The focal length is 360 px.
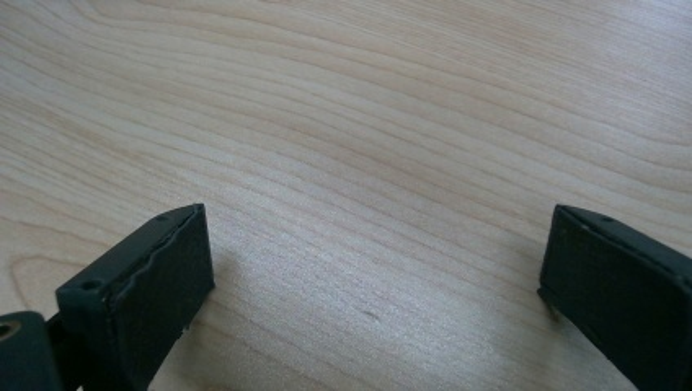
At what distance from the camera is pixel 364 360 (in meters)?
0.09

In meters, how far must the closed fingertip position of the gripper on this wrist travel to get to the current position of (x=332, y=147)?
0.03

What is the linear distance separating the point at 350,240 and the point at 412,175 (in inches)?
1.15

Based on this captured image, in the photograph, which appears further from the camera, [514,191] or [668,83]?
[668,83]

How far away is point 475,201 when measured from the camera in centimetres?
10.8

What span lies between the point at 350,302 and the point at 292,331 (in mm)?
16

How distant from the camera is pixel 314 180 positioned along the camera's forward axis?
111 millimetres

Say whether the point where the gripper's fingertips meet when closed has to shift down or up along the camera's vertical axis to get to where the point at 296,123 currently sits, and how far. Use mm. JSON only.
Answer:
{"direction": "up", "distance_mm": 31}

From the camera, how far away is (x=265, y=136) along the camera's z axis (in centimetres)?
11.9

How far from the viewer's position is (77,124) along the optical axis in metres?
0.12

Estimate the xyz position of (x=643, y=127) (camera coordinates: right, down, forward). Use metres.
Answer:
(0.102, -0.023, 0.120)

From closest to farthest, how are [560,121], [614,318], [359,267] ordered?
[614,318] → [359,267] → [560,121]

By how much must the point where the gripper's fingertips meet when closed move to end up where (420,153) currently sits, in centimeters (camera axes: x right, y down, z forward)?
(1.5, -2.0, 0.3)

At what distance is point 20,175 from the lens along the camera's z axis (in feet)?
0.37

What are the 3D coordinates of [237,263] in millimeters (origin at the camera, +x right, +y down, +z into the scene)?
(-30, 19, 99)

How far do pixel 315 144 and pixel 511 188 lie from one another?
6.3cm

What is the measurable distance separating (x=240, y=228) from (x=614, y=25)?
0.17 meters

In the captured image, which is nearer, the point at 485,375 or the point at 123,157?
the point at 485,375

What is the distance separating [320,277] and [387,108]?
0.06m

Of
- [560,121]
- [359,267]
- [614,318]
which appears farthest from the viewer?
[560,121]

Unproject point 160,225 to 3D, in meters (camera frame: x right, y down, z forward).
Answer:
(-0.036, 0.006, 0.070)

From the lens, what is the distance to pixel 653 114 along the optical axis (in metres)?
0.12

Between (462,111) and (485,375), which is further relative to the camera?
(462,111)

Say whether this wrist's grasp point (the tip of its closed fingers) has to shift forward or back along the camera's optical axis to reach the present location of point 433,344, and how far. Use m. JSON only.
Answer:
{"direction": "back", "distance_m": 0.023}

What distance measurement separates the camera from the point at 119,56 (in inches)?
5.37

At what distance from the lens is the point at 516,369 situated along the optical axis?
8.7 centimetres

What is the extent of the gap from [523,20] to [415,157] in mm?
84
